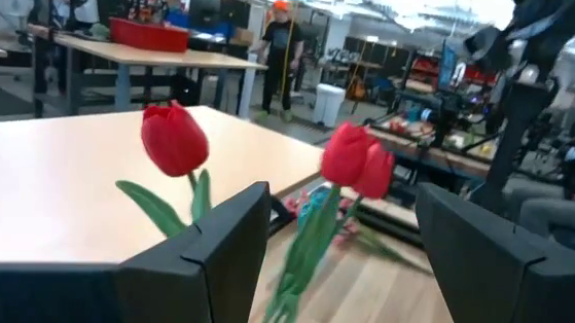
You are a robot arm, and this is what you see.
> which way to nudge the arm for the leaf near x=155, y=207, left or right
My answer: left.
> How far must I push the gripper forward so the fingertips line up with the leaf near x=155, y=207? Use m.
Roughly 0.077 m ahead of the tips.
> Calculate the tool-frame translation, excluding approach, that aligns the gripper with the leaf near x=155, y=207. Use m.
Go 0.107 m to the left and 0.050 m down.
